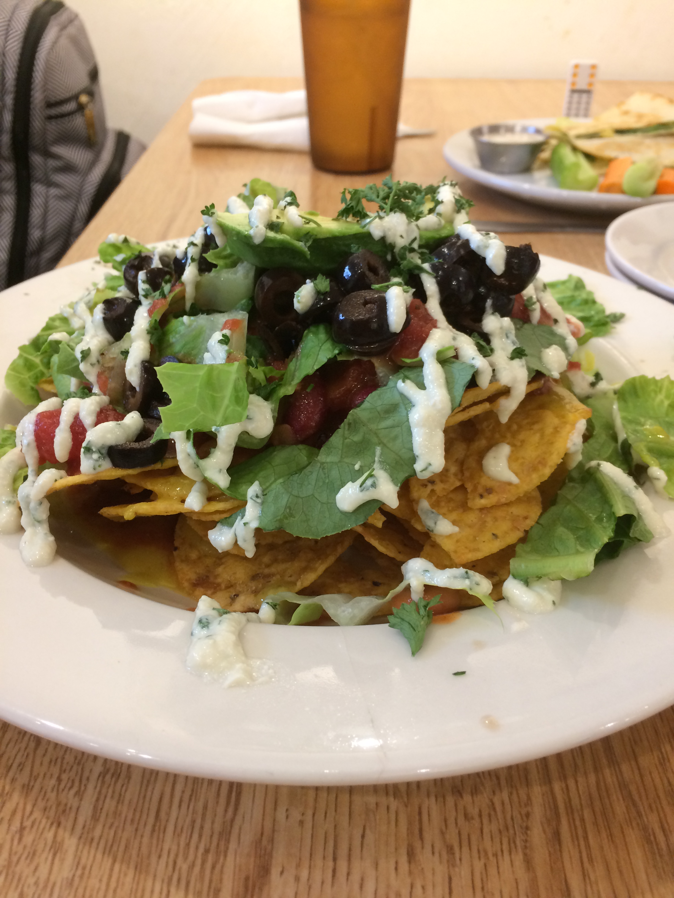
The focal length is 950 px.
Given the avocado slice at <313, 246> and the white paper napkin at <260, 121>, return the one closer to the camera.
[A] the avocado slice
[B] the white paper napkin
A
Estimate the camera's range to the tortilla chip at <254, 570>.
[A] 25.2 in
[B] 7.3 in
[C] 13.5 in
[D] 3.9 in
C
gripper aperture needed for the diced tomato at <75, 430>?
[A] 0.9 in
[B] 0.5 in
A
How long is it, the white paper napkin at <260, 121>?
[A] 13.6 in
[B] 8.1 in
B
